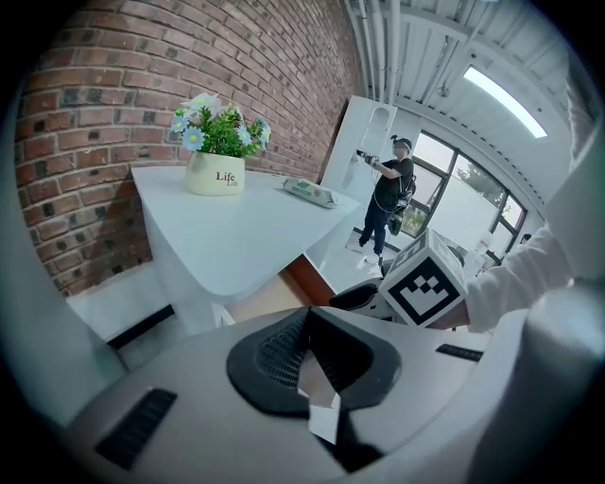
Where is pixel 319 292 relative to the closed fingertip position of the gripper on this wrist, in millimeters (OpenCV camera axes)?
(41, 120, 346)

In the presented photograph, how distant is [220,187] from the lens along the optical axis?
0.803 ft

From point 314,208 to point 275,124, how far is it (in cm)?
73.8

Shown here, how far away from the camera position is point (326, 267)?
4.946 feet

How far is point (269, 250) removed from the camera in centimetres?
15.9

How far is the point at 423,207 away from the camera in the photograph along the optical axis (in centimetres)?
245.9

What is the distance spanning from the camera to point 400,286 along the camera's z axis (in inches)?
4.52

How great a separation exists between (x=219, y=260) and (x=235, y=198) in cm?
19.1

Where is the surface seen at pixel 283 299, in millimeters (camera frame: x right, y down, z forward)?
(-63, 176, 407)

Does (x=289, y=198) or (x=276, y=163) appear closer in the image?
(x=289, y=198)

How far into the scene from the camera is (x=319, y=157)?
58.71 inches

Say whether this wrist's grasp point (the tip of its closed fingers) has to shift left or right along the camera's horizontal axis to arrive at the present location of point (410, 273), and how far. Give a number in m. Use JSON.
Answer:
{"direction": "right", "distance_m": 0.087}

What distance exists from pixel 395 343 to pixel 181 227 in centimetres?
21.4

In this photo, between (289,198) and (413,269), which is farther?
(289,198)

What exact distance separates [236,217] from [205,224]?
5.1 cm

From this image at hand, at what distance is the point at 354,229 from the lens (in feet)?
9.294

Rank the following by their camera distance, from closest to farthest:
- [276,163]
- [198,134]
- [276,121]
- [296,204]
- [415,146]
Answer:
[198,134], [296,204], [276,121], [276,163], [415,146]

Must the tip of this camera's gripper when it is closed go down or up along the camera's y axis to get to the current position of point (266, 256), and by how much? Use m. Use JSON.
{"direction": "up", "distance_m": 0.036}

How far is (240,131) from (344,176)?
1.672 m

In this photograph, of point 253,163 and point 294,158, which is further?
point 294,158

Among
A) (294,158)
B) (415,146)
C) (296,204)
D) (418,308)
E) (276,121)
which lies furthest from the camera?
(415,146)

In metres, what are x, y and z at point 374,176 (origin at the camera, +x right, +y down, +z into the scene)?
(1.314, -1.197, 2.374)

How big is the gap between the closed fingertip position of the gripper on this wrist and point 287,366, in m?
0.049

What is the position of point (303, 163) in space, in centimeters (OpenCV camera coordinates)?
(-0.3, -73.3, 125.3)

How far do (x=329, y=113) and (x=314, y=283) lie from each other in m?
1.619

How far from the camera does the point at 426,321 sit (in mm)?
101

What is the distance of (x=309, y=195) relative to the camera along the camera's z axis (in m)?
0.440
